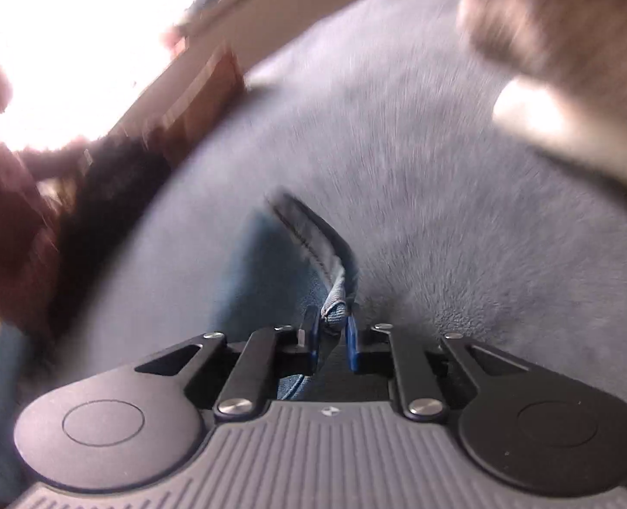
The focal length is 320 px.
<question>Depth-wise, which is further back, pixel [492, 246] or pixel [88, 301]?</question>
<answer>pixel [88, 301]</answer>
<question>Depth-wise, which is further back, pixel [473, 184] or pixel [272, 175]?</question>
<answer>pixel [272, 175]</answer>
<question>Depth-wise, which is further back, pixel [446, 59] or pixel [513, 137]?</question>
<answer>pixel [446, 59]</answer>
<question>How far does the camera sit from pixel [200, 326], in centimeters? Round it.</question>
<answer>31 centimetres</answer>
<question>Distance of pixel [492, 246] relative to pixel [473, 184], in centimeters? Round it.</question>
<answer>5 centimetres</answer>
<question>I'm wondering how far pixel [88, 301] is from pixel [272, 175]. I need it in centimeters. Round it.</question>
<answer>53 centimetres</answer>
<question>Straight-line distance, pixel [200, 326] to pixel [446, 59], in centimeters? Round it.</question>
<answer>40 centimetres</answer>
